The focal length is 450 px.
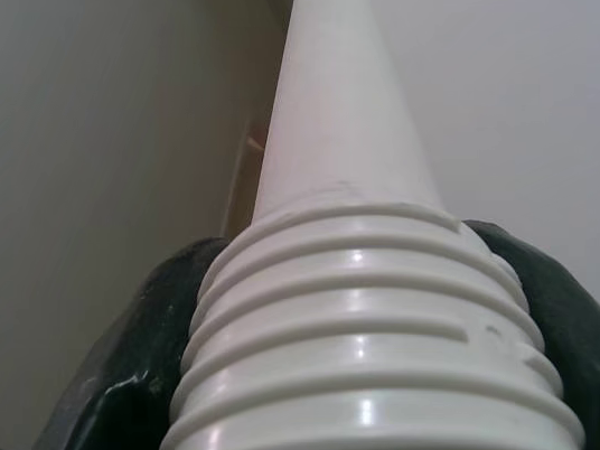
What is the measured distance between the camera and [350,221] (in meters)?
0.061

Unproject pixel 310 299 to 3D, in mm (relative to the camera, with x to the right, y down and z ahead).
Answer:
(1, 9, 57)

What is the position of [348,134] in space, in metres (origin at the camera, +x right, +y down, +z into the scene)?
(0.008, -0.015, 0.076)

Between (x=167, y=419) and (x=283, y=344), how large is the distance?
0.066ft

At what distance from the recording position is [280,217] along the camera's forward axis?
0.207 ft

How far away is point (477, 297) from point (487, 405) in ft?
0.044

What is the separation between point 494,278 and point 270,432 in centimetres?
3.6

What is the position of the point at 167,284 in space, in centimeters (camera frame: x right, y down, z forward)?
(-2.1, 0.9, 7.0)

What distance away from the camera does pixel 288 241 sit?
6.0 cm

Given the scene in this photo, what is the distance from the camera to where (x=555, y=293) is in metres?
0.067

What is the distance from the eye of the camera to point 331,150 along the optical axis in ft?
0.242

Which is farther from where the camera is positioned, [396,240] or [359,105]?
[359,105]

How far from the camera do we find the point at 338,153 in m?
0.073

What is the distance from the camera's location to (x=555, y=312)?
0.066m

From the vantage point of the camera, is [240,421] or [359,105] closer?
[240,421]

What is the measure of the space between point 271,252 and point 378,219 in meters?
0.015

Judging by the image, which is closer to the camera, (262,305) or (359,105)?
(262,305)

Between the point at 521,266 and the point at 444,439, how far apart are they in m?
0.031

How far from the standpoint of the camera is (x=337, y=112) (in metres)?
0.081

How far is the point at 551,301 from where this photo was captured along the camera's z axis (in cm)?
6.7
